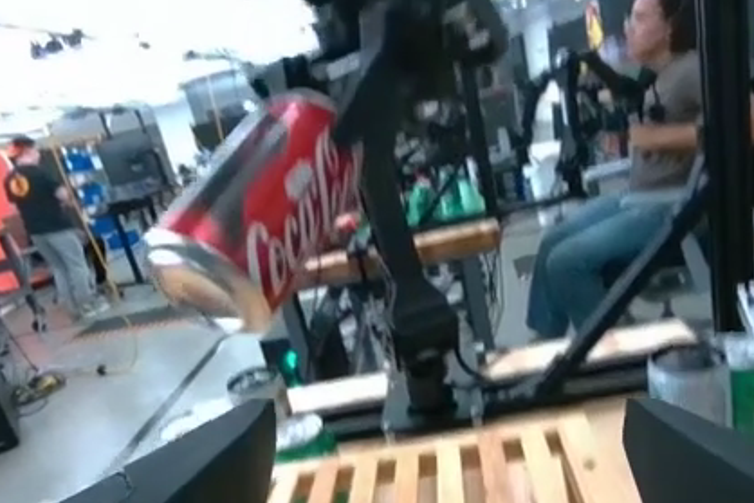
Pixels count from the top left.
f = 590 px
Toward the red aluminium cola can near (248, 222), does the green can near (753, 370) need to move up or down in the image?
up
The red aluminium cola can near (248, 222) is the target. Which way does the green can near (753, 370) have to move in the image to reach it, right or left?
left
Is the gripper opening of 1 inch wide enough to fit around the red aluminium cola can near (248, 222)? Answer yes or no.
No.
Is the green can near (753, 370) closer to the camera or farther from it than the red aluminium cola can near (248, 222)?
farther
